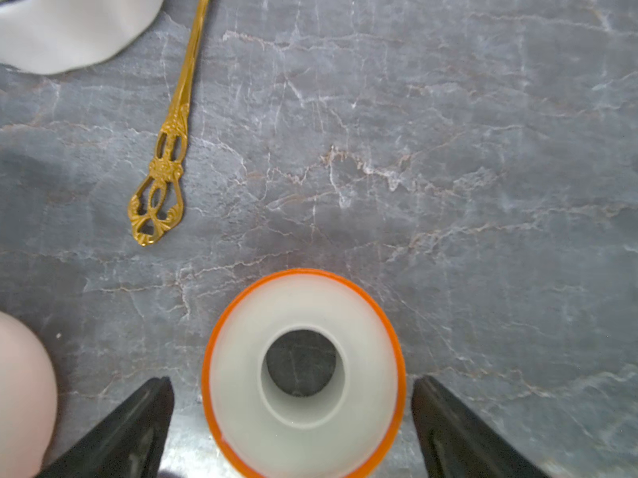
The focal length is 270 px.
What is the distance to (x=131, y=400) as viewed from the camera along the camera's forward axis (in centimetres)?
7.4

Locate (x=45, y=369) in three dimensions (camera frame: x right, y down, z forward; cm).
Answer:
(-11.1, 4.9, 9.7)

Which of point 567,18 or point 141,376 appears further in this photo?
point 567,18

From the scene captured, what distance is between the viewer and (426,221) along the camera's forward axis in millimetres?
132

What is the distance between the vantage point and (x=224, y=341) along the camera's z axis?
0.10 meters

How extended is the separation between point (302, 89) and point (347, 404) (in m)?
0.13

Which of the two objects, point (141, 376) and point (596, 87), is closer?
point (141, 376)

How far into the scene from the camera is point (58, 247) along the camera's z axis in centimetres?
11.3

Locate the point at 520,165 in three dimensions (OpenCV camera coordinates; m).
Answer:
(0.096, -0.033, 0.140)

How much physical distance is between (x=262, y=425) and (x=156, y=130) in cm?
13.1

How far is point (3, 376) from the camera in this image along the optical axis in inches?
3.12

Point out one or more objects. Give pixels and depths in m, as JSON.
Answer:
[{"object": "table", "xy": [455, 165], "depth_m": 0.137}]

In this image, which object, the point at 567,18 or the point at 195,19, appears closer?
the point at 195,19

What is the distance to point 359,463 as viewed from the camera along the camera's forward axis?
9.7 centimetres

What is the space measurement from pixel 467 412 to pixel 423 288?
0.180 ft

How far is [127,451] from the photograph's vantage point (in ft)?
0.22

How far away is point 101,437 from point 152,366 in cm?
5.5

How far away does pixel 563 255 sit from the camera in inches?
5.40
